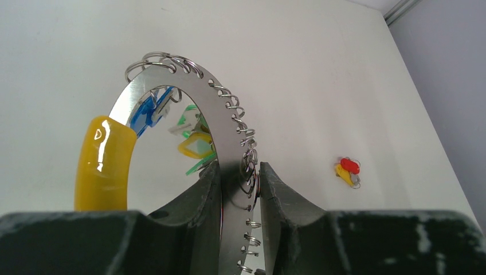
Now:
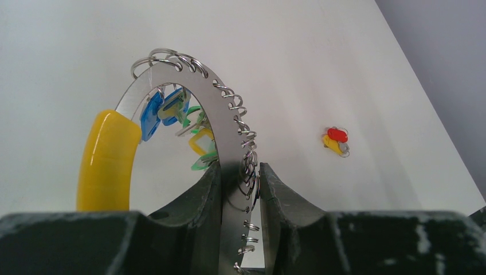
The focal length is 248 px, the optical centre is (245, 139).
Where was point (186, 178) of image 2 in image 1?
hidden
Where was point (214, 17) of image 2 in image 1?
[245, 39]
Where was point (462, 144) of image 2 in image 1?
[472, 192]
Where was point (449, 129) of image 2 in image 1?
[459, 175]
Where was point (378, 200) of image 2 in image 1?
hidden
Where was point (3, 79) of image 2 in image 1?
[47, 69]
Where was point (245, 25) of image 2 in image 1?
[272, 50]
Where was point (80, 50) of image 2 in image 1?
[119, 52]
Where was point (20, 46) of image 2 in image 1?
[67, 42]
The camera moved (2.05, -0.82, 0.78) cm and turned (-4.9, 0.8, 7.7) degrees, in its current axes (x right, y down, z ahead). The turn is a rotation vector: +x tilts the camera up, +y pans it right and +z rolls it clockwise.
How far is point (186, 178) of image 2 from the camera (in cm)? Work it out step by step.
In image 1: hidden, so can't triangulate
Estimated depth: about 32.7 cm
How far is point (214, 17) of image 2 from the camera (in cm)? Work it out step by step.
In image 1: (245, 39)
Lens distortion: small
Corrected for the turn = (245, 39) rotated by (4.9, -0.8, -7.7) degrees = (226, 15)
Shift in x = 226 - 214 = 12 px
Pixels from centre = 226 - 245 = -19 px
Depth = (focal length * move right - pixels from centre * move ahead) / shift = (248 * 2.05 - (-19) * 0.78) / 12 = (508.4 - (-14.82)) / 12 = 523.22 / 12 = 43.6 cm
